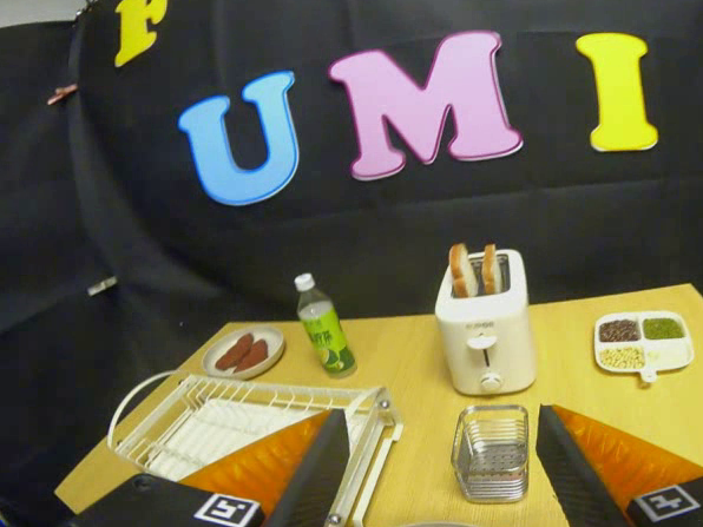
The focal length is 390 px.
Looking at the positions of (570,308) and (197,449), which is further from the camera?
(570,308)

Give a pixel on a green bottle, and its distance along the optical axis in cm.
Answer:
(324, 327), 60.7 cm

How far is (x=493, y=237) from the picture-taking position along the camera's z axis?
746 mm

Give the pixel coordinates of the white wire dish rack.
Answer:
[245, 423]

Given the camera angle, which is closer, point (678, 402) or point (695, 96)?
point (678, 402)

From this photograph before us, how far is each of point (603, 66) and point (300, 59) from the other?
62.5cm

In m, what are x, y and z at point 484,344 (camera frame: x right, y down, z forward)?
(0.155, 0.113, 0.431)

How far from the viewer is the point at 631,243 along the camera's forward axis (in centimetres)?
67.0

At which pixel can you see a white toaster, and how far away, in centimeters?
(485, 329), 44.1 centimeters

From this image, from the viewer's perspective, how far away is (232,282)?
3.156ft

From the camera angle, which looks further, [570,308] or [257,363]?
[257,363]

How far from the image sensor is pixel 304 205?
82.5 cm

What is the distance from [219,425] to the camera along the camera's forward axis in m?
0.57

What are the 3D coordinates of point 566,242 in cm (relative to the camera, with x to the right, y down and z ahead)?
(44.1, -5.2, 70.9)

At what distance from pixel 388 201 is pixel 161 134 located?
0.63m

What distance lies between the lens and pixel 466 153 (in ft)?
2.28

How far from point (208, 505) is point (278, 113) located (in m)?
0.82

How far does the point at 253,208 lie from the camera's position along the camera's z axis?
86.2cm

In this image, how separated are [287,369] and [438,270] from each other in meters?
0.39

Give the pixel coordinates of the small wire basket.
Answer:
[491,453]

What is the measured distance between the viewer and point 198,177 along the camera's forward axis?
2.866 feet
